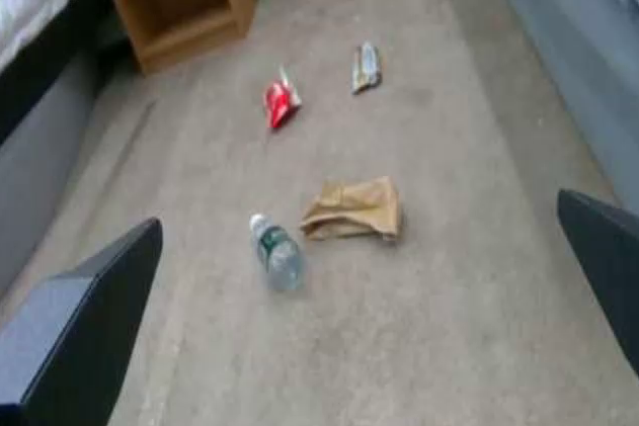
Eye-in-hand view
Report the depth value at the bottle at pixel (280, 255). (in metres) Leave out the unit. 0.809
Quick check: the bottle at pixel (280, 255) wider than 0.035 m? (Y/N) Y
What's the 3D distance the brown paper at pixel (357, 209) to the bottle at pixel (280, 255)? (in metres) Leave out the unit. 0.145
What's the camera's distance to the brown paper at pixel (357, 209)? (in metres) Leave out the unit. 0.849
